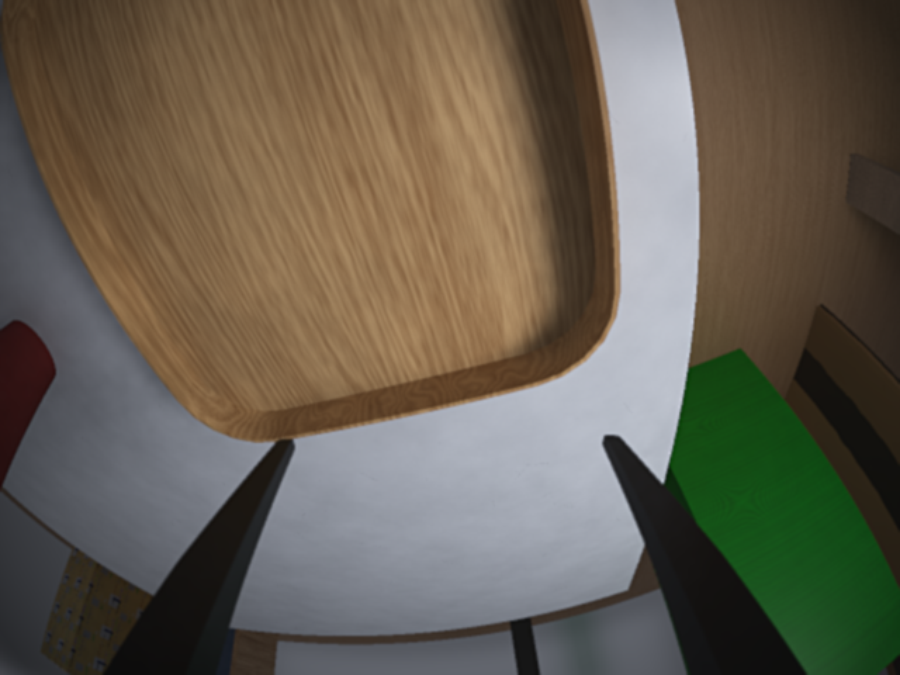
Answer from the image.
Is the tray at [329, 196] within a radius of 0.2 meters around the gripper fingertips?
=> Yes
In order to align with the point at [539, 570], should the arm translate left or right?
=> Right
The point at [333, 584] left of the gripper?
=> Yes
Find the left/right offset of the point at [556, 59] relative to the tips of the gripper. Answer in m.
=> 0.042 meters right
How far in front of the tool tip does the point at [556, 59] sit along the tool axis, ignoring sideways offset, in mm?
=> Approximately 59 millimeters
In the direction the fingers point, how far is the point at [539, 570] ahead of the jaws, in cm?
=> Approximately 16.5 centimeters
